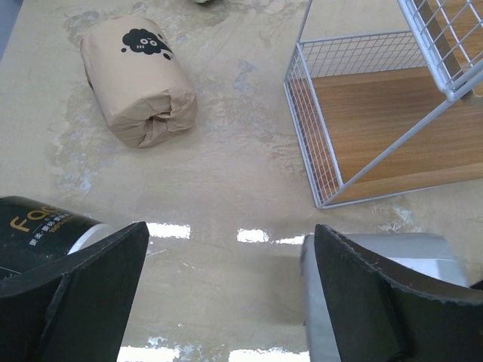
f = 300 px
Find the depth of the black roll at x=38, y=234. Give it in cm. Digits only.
25.3
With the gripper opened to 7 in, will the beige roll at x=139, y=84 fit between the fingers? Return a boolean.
true
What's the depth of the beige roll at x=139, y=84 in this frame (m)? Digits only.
0.306
